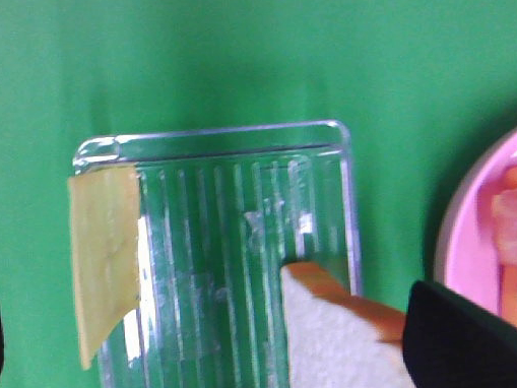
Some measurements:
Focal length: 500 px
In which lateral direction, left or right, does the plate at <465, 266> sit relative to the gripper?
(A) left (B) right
B
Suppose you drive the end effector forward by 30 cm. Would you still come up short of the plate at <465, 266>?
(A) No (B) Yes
A
